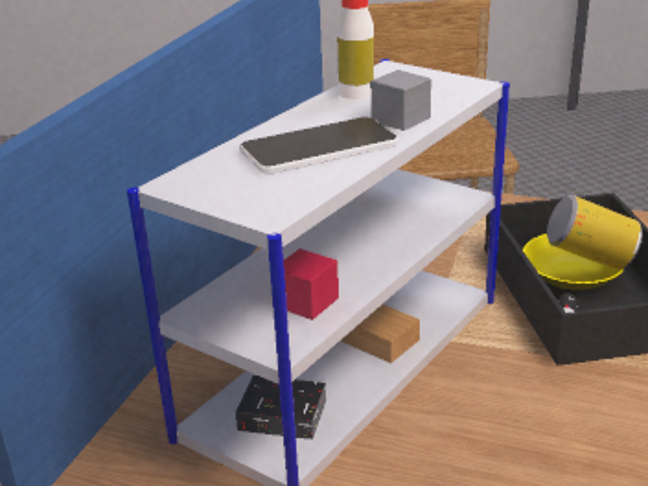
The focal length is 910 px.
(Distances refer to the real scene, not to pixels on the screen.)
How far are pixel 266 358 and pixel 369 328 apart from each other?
0.264 m

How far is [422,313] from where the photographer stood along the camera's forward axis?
1.211 m

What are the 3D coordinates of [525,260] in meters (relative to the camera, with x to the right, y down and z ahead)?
(0.269, 0.023, 1.207)

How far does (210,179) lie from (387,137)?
0.191m

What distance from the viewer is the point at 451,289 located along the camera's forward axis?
4.133 feet

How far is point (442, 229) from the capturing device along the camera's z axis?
110.3cm

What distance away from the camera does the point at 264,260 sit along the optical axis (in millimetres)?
1052

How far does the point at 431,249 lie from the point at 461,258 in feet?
1.034

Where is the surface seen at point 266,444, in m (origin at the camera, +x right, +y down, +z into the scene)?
(-0.064, 0.222, 0.998)

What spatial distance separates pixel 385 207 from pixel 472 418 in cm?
28.9

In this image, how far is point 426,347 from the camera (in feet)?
3.757

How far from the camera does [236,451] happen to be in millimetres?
990

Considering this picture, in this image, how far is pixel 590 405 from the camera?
1.057m

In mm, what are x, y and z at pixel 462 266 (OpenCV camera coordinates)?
(206, 34, 1346)

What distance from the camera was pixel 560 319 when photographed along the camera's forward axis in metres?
1.098

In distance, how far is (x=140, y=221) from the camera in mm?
892
